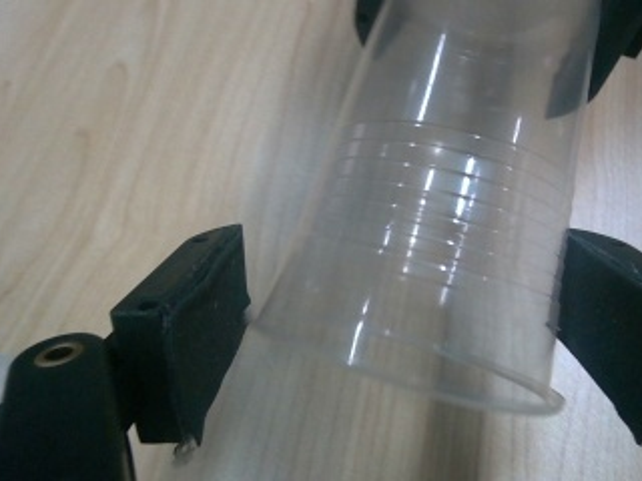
**Is the point at [328, 83] nearer to the point the photo was taken from than the point at [582, 105]?
1: Yes
2: No**
2

**Who's closer to the camera, the point at [17, 151] or the point at [588, 227]?
1: the point at [588, 227]
2: the point at [17, 151]**
1

**Between the point at [17, 151] and the point at [554, 243], how far is it?
1: 7 centimetres
2: 13 centimetres
3: 25 centimetres**
3

**Please give distance of the point at [582, 105] from the point at [328, 83].
1: 21 centimetres
2: 4 centimetres
3: 12 centimetres
4: 7 centimetres**
3

**If I'm looking through this camera, how far away is the point at [362, 173]?
1: 5 centimetres
2: 11 centimetres**
2

**Is the point at [554, 243] in excess of 4 centimetres from the lens?
1: Yes
2: No**
1

**Next, the distance between the point at [362, 173] and the point at [169, 421].
1: 11 centimetres
2: 29 centimetres
3: 7 centimetres
4: 18 centimetres**
3

